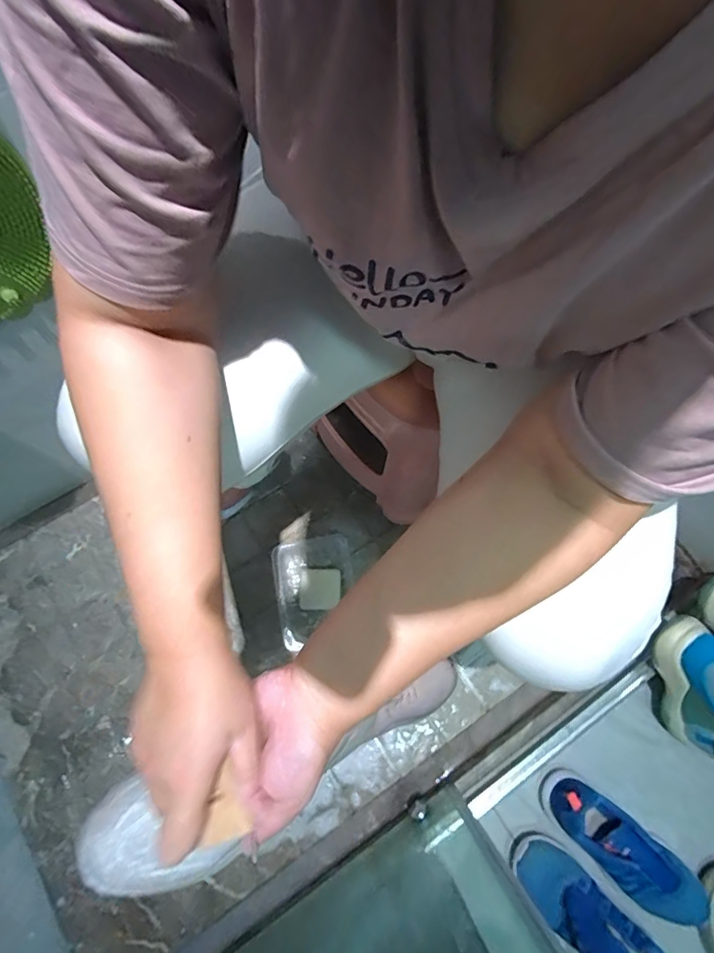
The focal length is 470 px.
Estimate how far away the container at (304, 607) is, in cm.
84.9
